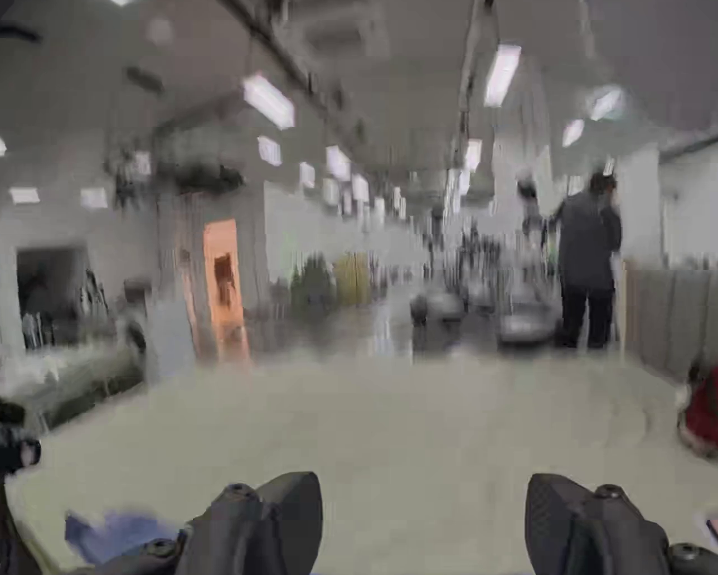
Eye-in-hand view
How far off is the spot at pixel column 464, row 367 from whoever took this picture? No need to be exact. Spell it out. Forty-three inches
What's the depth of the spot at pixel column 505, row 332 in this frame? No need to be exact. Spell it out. Ninety-four inches
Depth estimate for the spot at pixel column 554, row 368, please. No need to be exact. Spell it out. Thirty-seven inches
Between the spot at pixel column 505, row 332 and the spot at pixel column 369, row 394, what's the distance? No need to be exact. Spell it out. Seventy-three inches
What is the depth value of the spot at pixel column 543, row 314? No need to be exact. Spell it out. Ninety-five inches
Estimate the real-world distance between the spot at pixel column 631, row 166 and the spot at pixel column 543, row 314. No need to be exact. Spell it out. Sixty-five inches
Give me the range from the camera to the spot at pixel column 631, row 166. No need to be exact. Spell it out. Seventy-eight inches
